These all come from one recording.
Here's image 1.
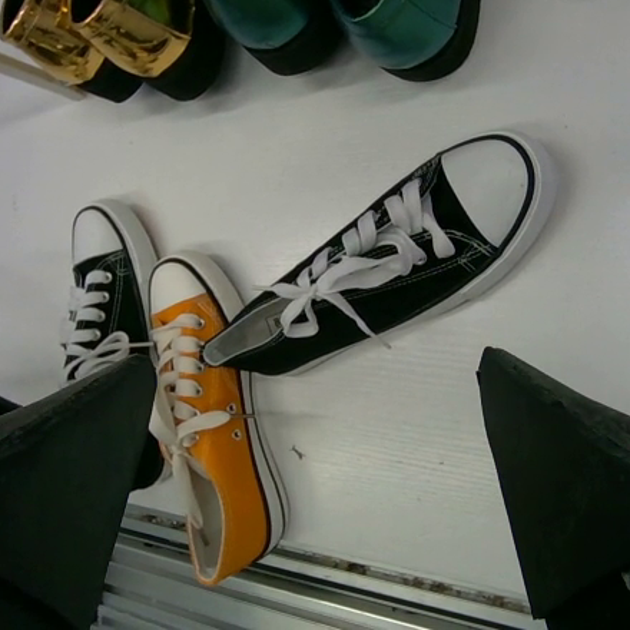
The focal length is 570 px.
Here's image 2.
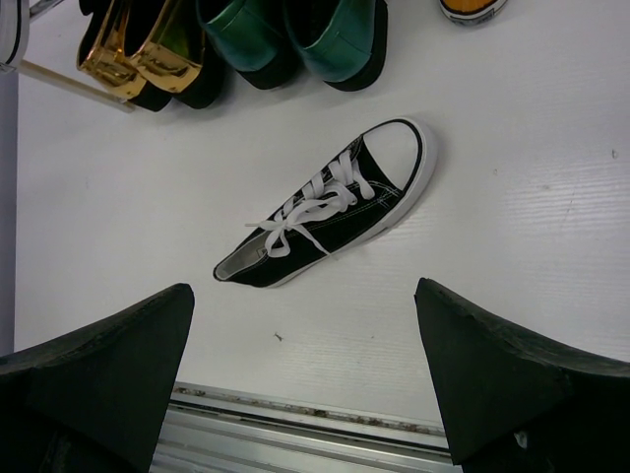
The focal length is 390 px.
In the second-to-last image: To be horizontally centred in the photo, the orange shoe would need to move right.
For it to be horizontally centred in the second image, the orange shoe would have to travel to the left.
